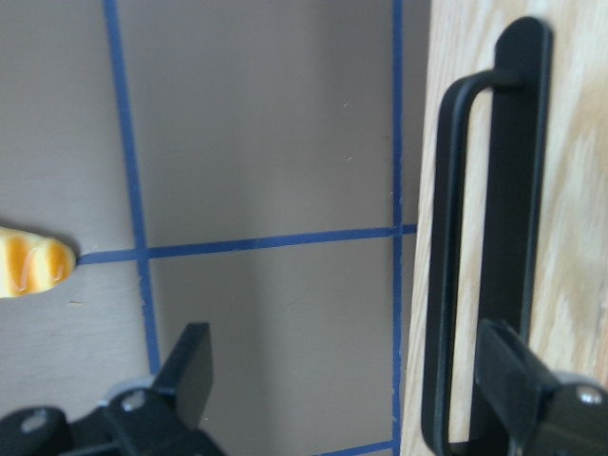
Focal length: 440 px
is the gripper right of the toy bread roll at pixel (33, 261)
yes
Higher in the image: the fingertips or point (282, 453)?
the fingertips
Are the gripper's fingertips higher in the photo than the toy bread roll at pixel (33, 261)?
no
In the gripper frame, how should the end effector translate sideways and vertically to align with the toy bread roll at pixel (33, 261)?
left: 22.9 cm; down: 2.6 cm
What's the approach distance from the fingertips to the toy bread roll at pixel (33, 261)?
17.5 cm
